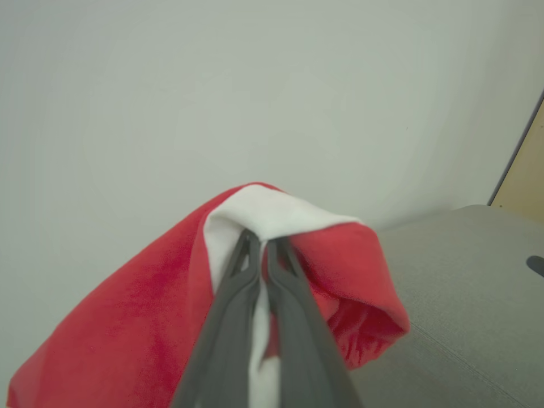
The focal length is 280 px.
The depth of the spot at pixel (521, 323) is 43.1 cm.
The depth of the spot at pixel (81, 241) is 37.3 cm.
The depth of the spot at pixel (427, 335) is 42.7 cm.
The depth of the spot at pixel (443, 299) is 46.9 cm.
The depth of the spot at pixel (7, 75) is 25.5 cm.
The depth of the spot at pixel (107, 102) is 32.0 cm.
